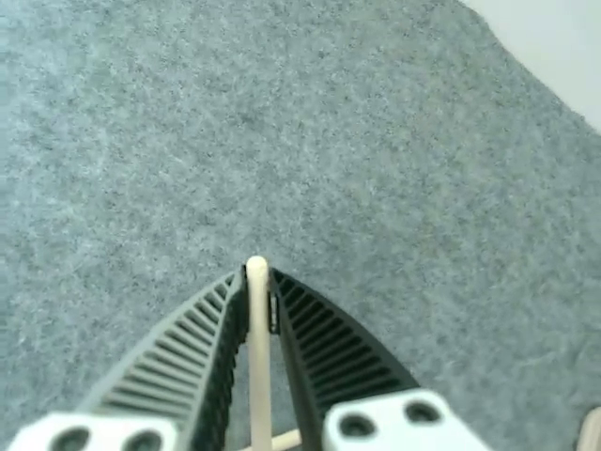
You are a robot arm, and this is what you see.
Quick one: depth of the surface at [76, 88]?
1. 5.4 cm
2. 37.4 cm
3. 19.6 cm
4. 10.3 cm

3.

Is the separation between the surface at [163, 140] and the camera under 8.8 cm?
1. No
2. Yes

1.

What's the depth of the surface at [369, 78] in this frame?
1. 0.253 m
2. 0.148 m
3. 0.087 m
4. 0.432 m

1.

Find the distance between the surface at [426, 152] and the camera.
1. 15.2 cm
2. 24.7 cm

2.

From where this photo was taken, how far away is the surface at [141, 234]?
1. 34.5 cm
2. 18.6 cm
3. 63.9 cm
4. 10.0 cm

2.

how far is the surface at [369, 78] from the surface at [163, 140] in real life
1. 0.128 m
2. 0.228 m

1.

